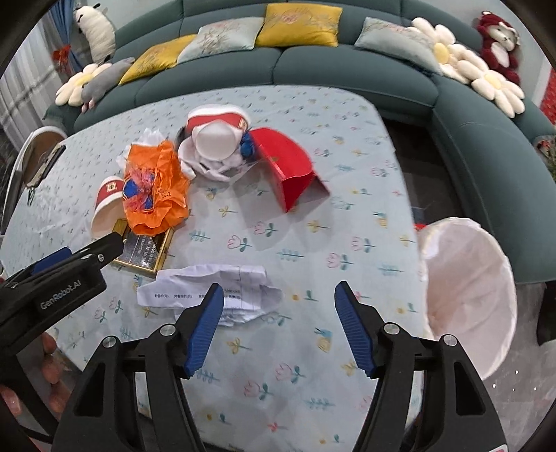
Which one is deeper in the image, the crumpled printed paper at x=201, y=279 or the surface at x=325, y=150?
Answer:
surface at x=325, y=150
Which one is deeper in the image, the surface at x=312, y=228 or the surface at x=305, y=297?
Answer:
surface at x=312, y=228
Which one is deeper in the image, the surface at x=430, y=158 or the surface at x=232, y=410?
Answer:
surface at x=430, y=158
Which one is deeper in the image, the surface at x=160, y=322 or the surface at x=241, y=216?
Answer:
surface at x=241, y=216
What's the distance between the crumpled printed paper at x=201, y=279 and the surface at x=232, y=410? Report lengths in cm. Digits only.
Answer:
11.7
